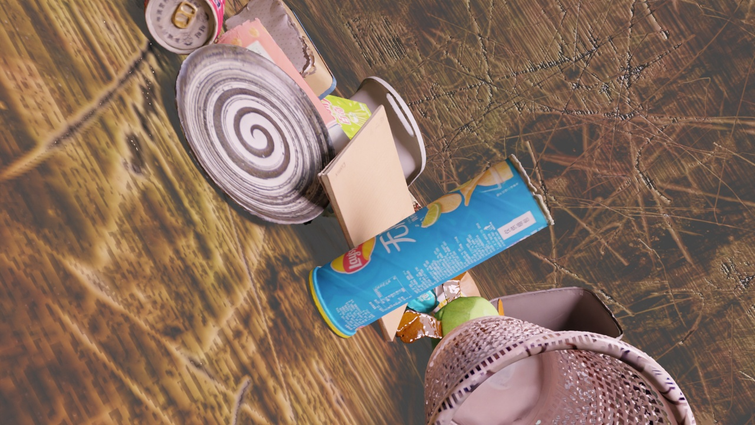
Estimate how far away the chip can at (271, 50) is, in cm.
59.2
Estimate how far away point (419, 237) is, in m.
0.446
